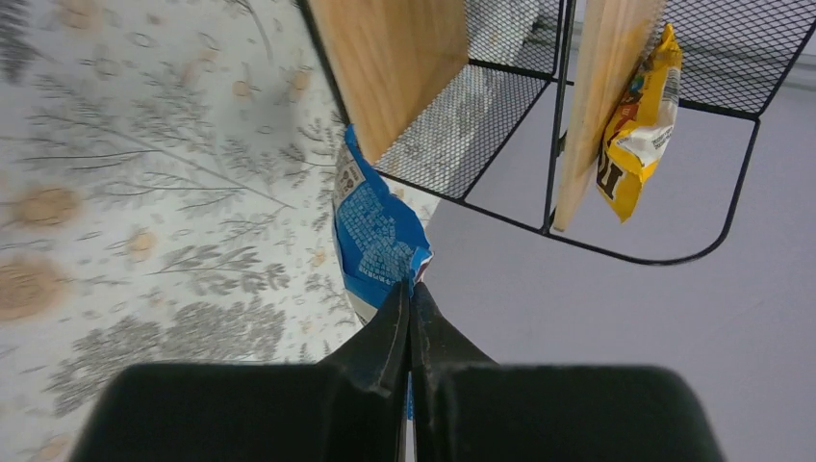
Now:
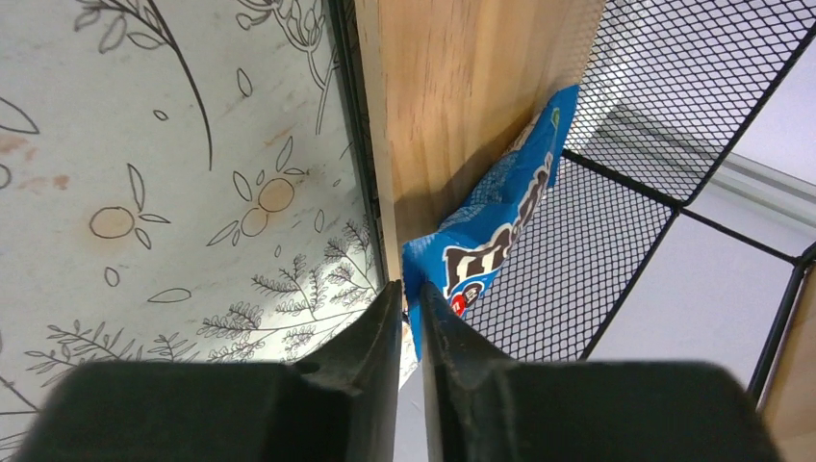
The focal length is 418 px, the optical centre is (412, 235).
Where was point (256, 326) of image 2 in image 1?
[304, 159]
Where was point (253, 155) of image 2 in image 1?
[287, 58]
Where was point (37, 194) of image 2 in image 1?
[220, 73]
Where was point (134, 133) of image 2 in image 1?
[244, 48]
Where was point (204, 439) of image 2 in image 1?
on the gripper
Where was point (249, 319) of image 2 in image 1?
[300, 153]
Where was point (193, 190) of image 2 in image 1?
[266, 75]
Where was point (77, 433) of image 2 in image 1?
on the gripper
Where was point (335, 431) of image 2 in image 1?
on the gripper
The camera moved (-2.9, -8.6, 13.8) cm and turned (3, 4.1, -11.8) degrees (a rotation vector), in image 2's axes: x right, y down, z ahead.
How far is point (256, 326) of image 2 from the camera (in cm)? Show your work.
Match in image 1: (304, 159)
Lens distortion: small
Corrected for the turn = (304, 159) rotated by (-3, -4.1, 11.8) degrees = (289, 156)
Parallax in y = 156 - 326 = -170 px
Pixels from centre = 156 - 235 = -79 px
Depth = (focal length * move down - pixels from centre * move ahead) / parallax = (418 * (-8.6) - (-79) * 13.8) / (-170) = (-3594.8 - (-1090.2)) / (-170) = -2504.6 / (-170) = 14.7 cm
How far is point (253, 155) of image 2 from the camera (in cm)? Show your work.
Match in image 1: (287, 58)
Lens distortion: small
Corrected for the turn = (287, 58) rotated by (-3, -4.1, 11.8) degrees = (294, 55)
Parallax in y = 55 - 155 = -100 px
Pixels from centre = 55 - 235 = -180 px
Depth = (focal length * move down - pixels from centre * move ahead) / parallax = (418 * (-8.6) - (-180) * 13.8) / (-100) = (-3594.8 - (-2484)) / (-100) = -1110.8 / (-100) = 11.1 cm
